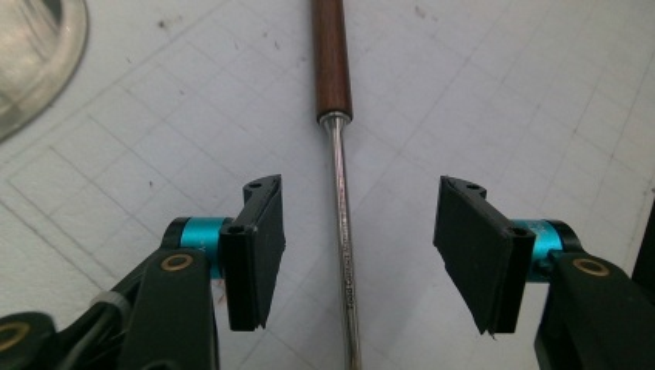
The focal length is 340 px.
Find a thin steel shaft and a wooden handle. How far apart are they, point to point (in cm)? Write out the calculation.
Thin steel shaft: pixel (335, 121), depth: about 15.1 cm
Wooden handle: pixel (331, 50), depth: about 16.0 cm
Offset in the image plane: about 3.6 cm
Depth offset = 16.0 - 15.1 = 0.9 cm
Straight-line distance = sqrt(offset in the image plane^2 + depth offset^2) = sqrt(3.6^2 + 0.9^2) = 3.7 cm
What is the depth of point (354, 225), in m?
0.148
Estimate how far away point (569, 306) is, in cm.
5.9
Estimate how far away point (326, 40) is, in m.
0.162
